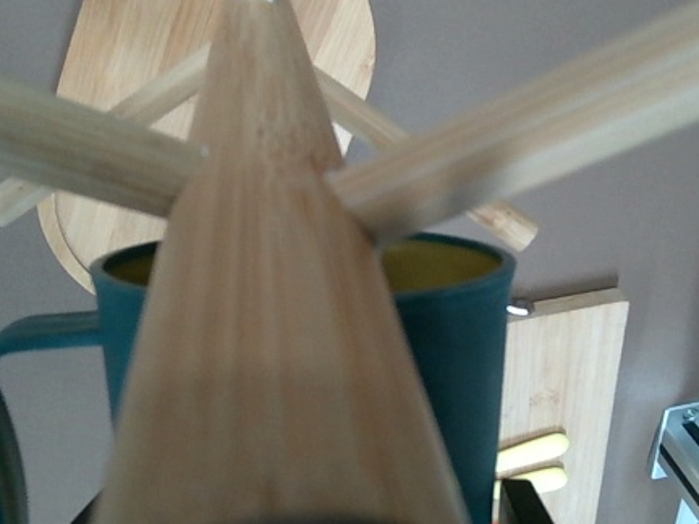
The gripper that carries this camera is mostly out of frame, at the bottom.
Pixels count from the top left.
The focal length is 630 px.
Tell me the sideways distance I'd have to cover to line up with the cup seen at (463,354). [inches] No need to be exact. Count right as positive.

1

